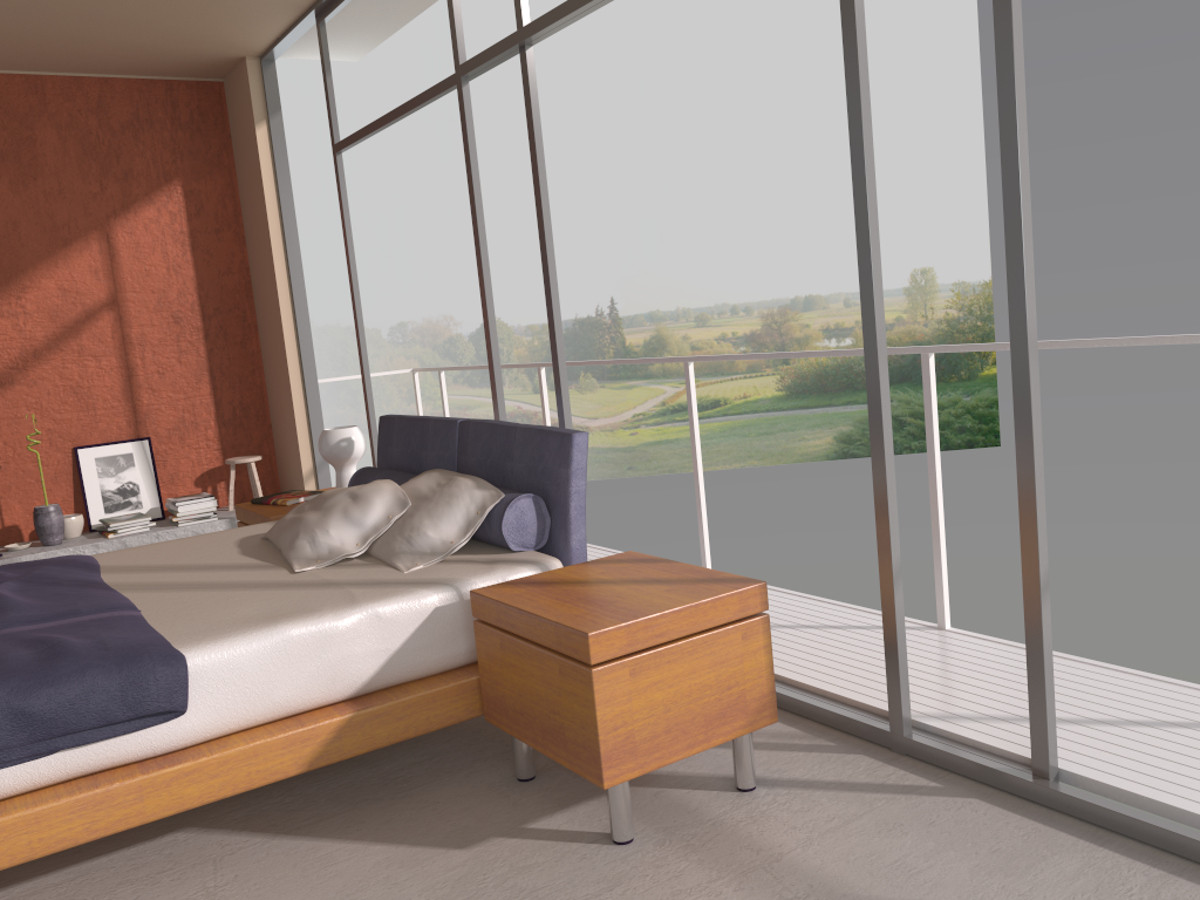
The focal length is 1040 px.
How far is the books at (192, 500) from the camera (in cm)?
671.3
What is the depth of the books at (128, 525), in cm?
652.4
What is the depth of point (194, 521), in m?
6.715
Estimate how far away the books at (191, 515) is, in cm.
671.6
